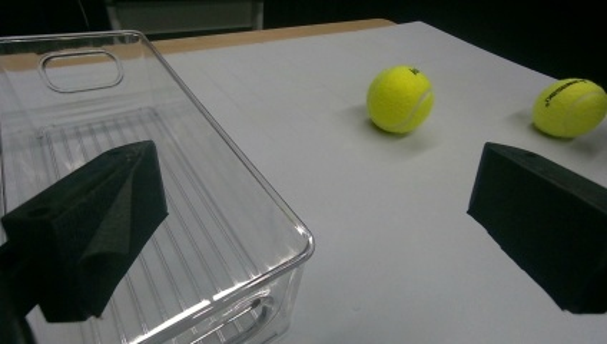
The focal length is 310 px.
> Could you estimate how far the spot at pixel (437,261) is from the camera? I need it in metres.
0.218 m
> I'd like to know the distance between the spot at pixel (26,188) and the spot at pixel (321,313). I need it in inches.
8.8 in
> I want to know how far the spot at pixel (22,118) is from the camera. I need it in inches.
10.0 in
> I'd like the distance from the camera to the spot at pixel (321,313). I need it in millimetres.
180 mm
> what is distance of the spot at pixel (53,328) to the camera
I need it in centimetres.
15.6 cm
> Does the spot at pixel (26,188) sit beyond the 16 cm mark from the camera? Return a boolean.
true
